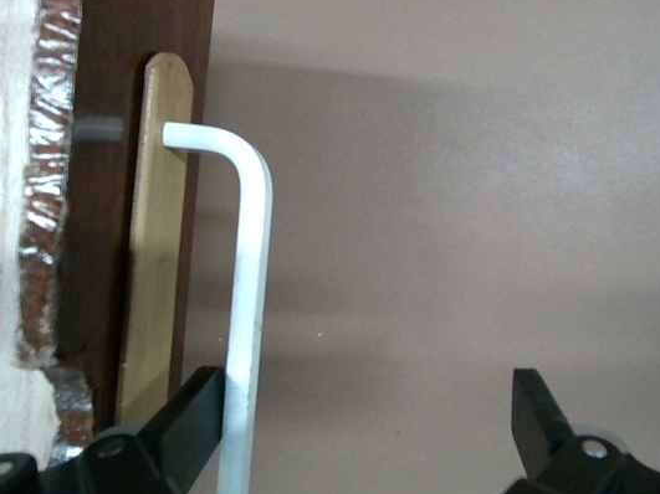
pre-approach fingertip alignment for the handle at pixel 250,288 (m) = left: 0.033, then up: 0.044
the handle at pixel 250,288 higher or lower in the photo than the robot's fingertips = higher
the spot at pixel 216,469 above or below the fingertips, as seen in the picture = below
